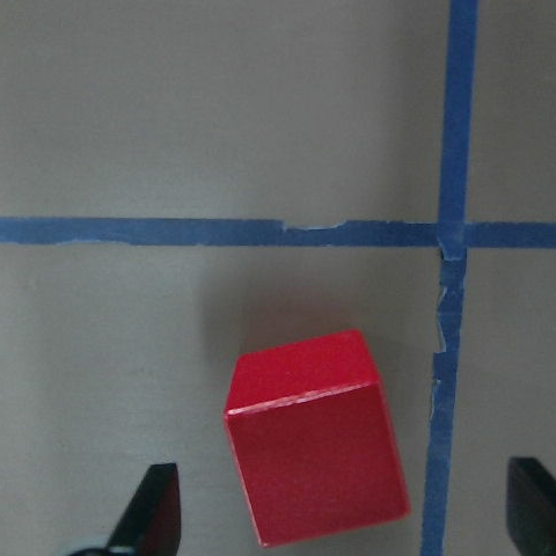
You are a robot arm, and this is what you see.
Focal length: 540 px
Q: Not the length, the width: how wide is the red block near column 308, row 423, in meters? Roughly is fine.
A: 0.05 meters
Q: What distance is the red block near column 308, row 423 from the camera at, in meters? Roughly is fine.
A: 0.16 meters
